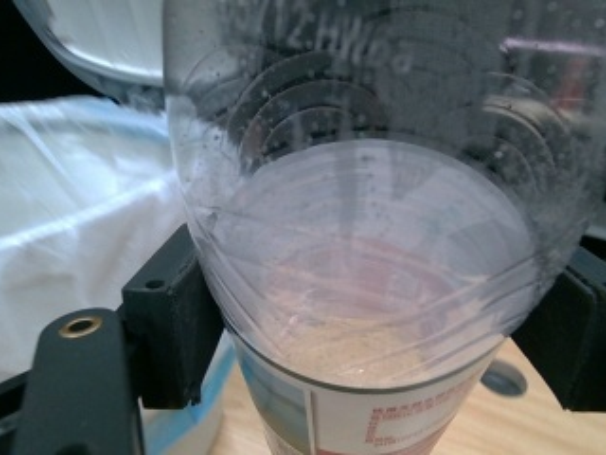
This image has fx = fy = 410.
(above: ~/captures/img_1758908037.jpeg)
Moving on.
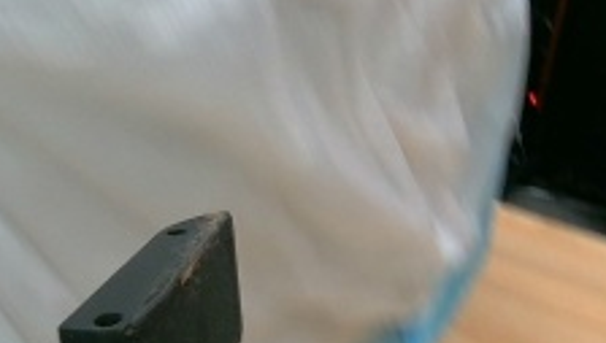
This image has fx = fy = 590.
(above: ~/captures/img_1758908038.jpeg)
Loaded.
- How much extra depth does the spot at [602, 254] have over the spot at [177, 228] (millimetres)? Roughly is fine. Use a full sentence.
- In this image, the spot at [602, 254] is behind the spot at [177, 228] by roughly 347 mm.
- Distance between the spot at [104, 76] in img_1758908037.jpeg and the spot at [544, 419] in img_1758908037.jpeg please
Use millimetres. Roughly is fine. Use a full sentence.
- The spot at [104, 76] in img_1758908037.jpeg and the spot at [544, 419] in img_1758908037.jpeg are 464 mm apart.
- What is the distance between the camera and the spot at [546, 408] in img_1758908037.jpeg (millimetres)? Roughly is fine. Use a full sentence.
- The spot at [546, 408] in img_1758908037.jpeg is at a depth of 367 mm.
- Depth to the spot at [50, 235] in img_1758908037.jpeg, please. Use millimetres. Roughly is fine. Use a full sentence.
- The camera is separated from the spot at [50, 235] in img_1758908037.jpeg by 147 mm.
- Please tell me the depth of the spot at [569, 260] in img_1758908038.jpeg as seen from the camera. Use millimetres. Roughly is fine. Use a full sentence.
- The depth of the spot at [569, 260] in img_1758908038.jpeg is 433 mm.
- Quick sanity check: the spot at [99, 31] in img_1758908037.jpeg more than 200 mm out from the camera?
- yes
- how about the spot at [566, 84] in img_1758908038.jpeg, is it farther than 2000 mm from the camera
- no
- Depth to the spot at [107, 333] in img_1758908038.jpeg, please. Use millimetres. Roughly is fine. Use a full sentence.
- From the look of it, the spot at [107, 333] in img_1758908038.jpeg is 66 mm from the camera.
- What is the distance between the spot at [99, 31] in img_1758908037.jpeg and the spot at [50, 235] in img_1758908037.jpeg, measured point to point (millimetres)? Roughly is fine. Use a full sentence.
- Between the spot at [99, 31] in img_1758908037.jpeg and the spot at [50, 235] in img_1758908037.jpeg, the distance is 210 mm.
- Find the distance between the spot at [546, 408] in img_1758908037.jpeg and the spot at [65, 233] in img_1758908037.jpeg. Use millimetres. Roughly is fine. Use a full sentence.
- The Euclidean distance from the spot at [546, 408] in img_1758908037.jpeg to the spot at [65, 233] in img_1758908037.jpeg measures 413 mm.
